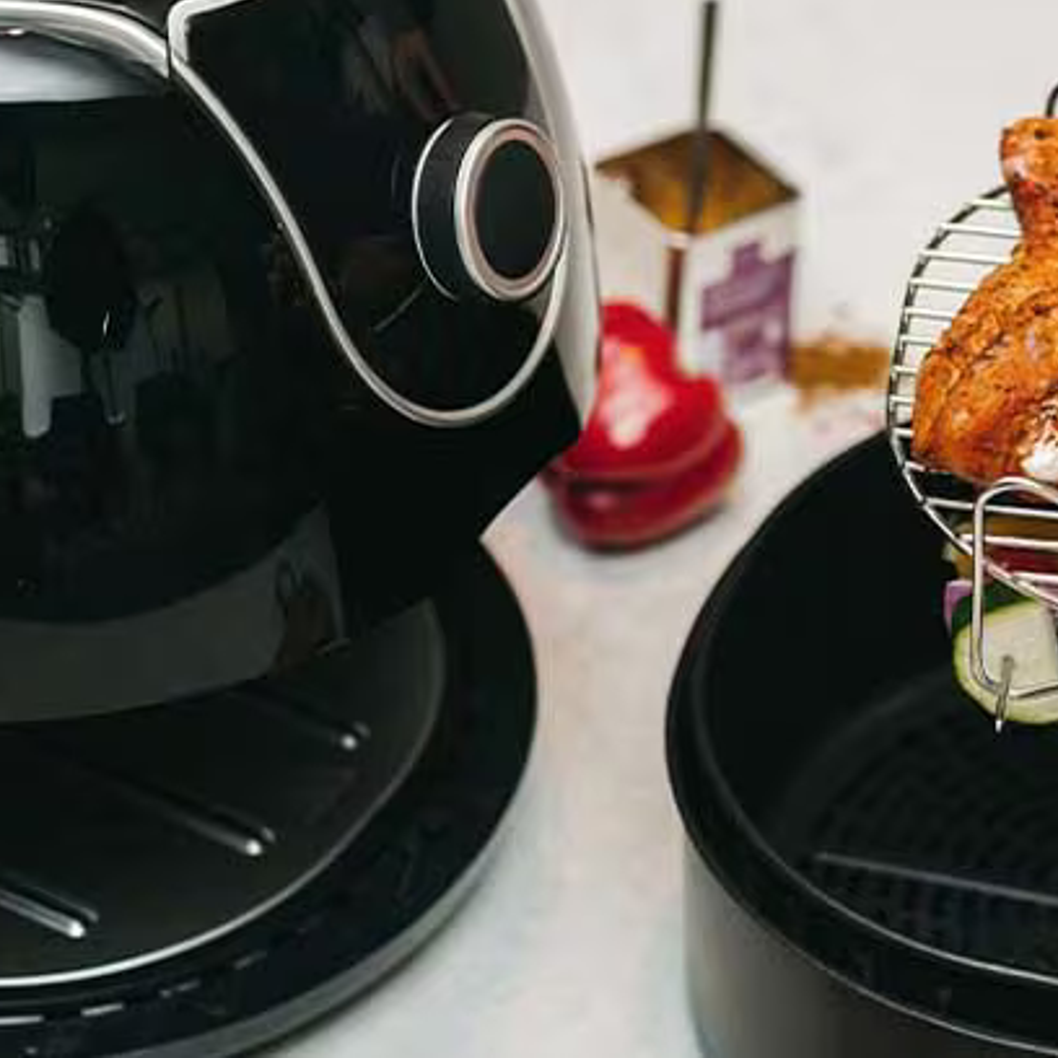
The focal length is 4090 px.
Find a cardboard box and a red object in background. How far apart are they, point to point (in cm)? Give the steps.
Cardboard box: at (706, 258), depth ≈ 124.3 cm
Red object in background: at (644, 442), depth ≈ 120.1 cm
Offset across the image ≈ 5.8 cm
Depth offset = 124.3 − 120.1 = 4.2 cm
Straight-line distance = √(offset across the image² + depth offset²) = √(5.8² + 4.2²) = 7.2 cm
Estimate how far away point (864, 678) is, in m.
1.14
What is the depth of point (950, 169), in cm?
138.0
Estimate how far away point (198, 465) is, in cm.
94.7
